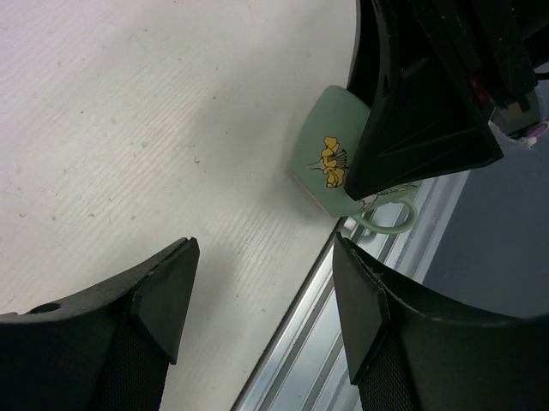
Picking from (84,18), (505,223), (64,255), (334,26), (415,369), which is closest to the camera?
(415,369)

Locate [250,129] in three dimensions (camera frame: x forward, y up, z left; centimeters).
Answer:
(25.3, 5.9, 2.2)

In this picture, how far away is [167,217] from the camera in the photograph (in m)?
0.222

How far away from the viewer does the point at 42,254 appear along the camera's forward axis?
194 millimetres

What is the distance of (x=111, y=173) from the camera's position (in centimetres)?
21.4

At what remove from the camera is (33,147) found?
201 mm

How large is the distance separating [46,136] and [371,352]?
8.63 inches

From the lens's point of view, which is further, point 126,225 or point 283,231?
point 283,231

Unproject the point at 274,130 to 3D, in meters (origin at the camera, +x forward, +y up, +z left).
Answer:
(0.260, 0.060, 0.004)

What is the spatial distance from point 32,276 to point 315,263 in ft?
0.597

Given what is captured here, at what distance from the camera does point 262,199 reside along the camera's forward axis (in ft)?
0.812

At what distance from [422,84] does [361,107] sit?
0.056 metres

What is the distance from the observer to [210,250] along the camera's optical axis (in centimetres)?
22.8

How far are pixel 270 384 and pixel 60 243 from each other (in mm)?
161

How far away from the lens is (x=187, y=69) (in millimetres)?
243

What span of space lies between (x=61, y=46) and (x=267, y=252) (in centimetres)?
19.3

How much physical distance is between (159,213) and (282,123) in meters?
0.116

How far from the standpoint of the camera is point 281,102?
266 mm

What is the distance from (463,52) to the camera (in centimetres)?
11.8

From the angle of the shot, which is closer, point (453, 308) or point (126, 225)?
point (453, 308)

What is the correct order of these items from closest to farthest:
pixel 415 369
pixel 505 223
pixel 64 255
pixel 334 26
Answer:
pixel 415 369 → pixel 64 255 → pixel 334 26 → pixel 505 223

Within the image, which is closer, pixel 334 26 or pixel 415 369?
pixel 415 369

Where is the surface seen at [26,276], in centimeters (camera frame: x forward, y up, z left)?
(18.9, -3.9, 14.5)
